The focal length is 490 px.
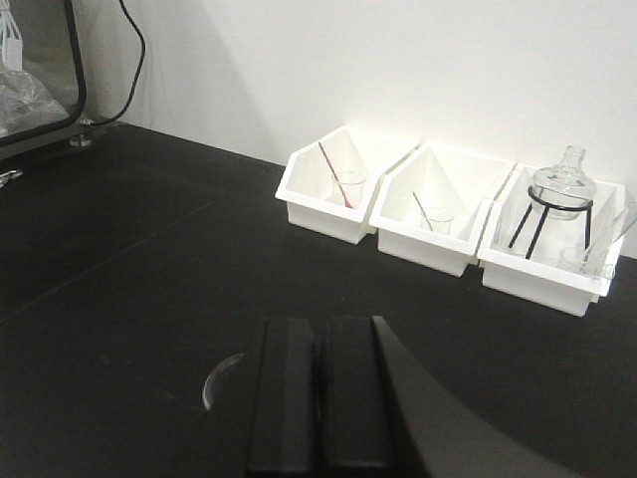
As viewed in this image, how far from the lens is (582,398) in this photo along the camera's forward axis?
50.8 centimetres

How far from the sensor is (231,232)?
76.7 cm

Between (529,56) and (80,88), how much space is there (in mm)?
836

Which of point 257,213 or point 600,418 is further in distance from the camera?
point 257,213

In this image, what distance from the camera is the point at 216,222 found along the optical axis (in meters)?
0.793

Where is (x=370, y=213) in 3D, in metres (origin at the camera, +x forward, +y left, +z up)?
(0.723, -0.077, 0.014)

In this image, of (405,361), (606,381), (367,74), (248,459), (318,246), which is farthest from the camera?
(367,74)

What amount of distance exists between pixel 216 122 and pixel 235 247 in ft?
1.398

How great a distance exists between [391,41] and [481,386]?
0.555m

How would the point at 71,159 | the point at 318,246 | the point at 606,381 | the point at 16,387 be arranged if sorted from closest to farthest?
the point at 16,387 → the point at 606,381 → the point at 318,246 → the point at 71,159

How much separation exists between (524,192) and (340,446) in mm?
756

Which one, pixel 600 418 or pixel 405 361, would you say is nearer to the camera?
pixel 405 361

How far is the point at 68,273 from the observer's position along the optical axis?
2.151ft

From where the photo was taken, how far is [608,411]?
495 mm

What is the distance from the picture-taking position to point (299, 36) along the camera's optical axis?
88.5 centimetres

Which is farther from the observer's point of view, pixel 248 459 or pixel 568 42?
pixel 568 42

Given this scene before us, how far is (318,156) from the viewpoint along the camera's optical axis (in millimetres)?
813

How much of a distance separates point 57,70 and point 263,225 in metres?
0.543

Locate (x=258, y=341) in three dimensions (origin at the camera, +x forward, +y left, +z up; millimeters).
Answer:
(105, 13, -25)

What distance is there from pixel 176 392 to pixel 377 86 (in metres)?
0.595

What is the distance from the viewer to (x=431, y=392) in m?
0.085

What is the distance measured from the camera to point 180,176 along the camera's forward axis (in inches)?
37.20

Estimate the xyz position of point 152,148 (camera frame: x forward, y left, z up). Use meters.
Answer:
(1.067, 0.360, 0.162)
